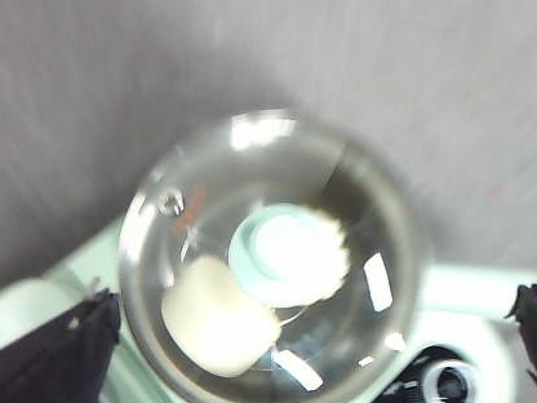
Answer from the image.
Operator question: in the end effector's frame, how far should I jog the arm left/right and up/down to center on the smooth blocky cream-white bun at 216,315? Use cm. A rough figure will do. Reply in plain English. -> To center the smooth blocky cream-white bun at 216,315 on the tool axis, the gripper moves 5 cm left and 11 cm down.
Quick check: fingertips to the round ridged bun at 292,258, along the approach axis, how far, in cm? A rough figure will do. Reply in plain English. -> The remaining forward travel before the fingers are even with the round ridged bun at 292,258 is 12 cm.
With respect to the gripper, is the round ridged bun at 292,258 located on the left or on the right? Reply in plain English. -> Aligning the TCP with the round ridged bun at 292,258 requires a shift to the left.
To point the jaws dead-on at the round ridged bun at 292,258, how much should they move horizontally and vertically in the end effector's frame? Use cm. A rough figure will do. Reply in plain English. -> The in-plane displacement from the gripper axis to the round ridged bun at 292,258 amounts to 1 cm left and 6 cm down.
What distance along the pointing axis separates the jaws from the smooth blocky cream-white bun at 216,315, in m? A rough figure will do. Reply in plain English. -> Along the tool axis, the smooth blocky cream-white bun at 216,315 sits beyond the tool tip by 0.15 m.
